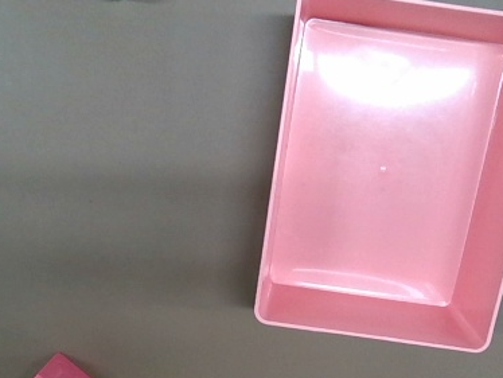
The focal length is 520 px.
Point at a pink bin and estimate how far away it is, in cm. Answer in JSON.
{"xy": [416, 101], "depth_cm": 56.6}
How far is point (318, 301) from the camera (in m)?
0.592
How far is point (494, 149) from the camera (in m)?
0.559
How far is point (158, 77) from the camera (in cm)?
57.5
